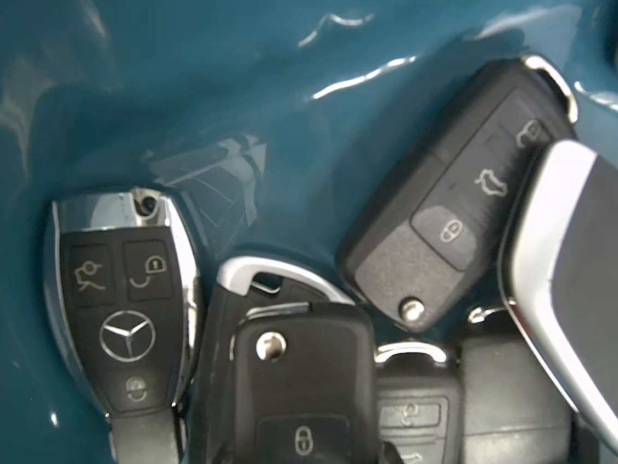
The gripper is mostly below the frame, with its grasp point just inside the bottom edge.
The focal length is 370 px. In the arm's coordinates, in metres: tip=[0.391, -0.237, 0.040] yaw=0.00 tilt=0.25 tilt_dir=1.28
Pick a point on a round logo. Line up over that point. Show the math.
Round logo: pixel (125, 334)
Going straight down, the gripper lands at: (297, 456)
Error right in the image: about -0.040 m
Error up in the image: about 0.032 m
Image right, in the arm's axes = (cos(yaw), sin(yaw)) = (cos(0.00), sin(0.00)) = (1.000, 0.000)
Image up, in the arm's axes = (-sin(yaw), cos(yaw)) = (0.000, 1.000)
Move = error right * image right + error up * image up = -0.040 * (1.000, 0.000) + 0.032 * (0.000, 1.000) = (-0.040, 0.032) m
Target = tip + move = (0.391, -0.237) + (-0.040, 0.032) = (0.351, -0.205) m
Length of the move = sqrt((-0.040)^2 + 0.032^2) = 0.051 m
Lined up to begin with (within 0.02 m)? 0.051 >= 0.02, so no
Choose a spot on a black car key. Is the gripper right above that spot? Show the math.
Black car key: pixel (122, 283)
Going straight down, the gripper lands at: (297, 456)
Error right in the image: about -0.040 m
Error up in the image: about 0.043 m
Image right, in the arm's axes = (cos(yaw), sin(yaw)) = (cos(0.00), sin(0.00)) = (1.000, 0.000)
Image up, in the arm's axes = (-sin(yaw), cos(yaw)) = (0.000, 1.000)
Move = error right * image right + error up * image up = -0.040 * (1.000, 0.000) + 0.043 * (0.000, 1.000) = (-0.040, 0.043) m
Target = tip + move = (0.391, -0.237) + (-0.040, 0.043) = (0.351, -0.194) m
Length of the move = sqrt((-0.040)^2 + 0.043^2) = 0.059 m
Lined up (within 0.02 m)? 0.059 >= 0.02, so no
